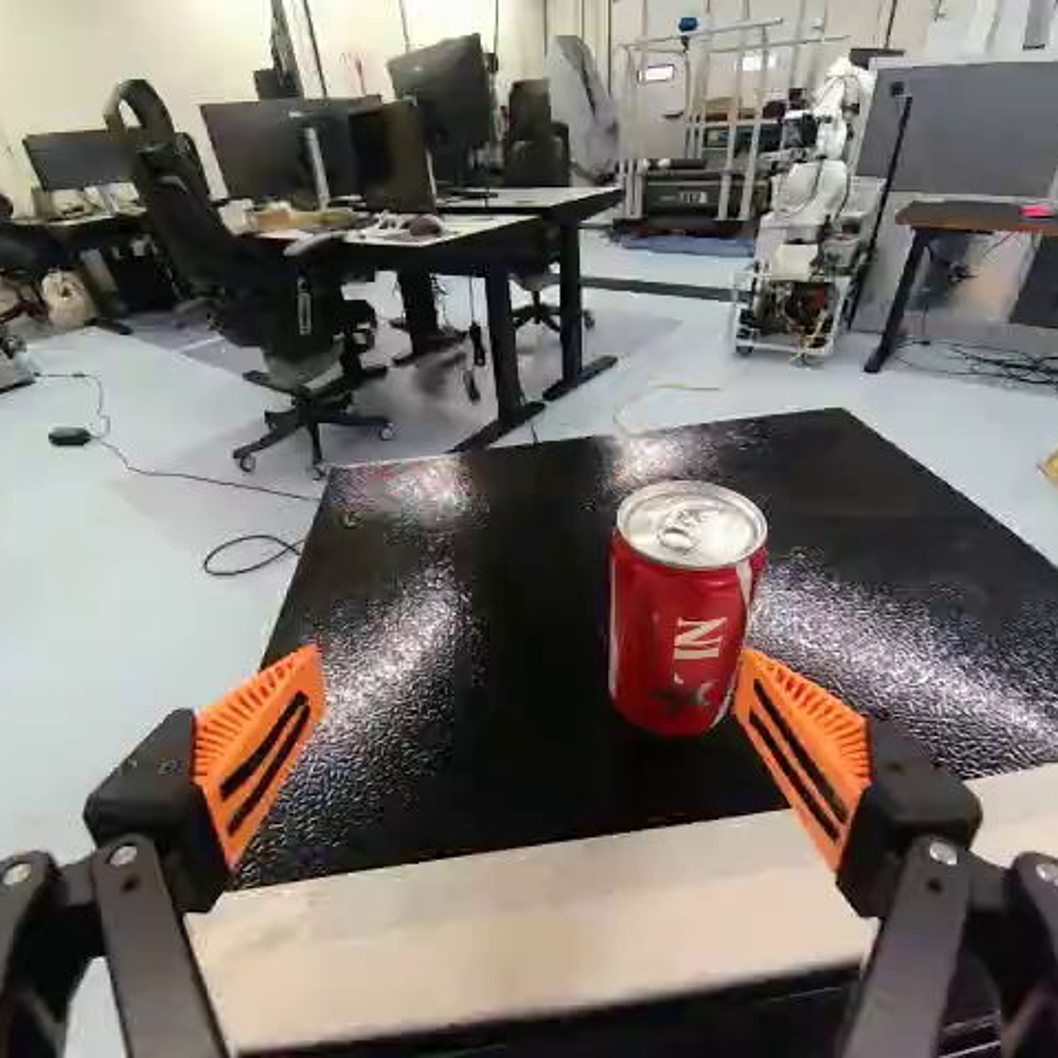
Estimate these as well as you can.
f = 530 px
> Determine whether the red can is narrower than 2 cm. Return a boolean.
False
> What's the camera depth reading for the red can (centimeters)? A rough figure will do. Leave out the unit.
19
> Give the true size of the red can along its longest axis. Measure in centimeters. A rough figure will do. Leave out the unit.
11
